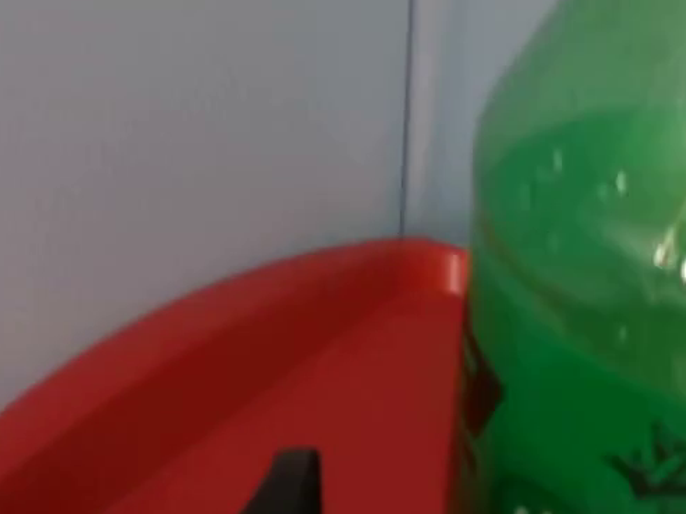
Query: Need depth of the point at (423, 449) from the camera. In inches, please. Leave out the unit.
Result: 10.2
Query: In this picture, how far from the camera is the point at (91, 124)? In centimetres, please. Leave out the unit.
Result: 23.1
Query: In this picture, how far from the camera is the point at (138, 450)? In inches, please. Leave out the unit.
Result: 9.8
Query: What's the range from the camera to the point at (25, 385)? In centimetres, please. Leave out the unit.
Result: 25.8
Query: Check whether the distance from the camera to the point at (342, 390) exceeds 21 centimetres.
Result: Yes.
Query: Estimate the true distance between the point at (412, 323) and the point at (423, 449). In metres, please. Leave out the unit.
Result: 0.058
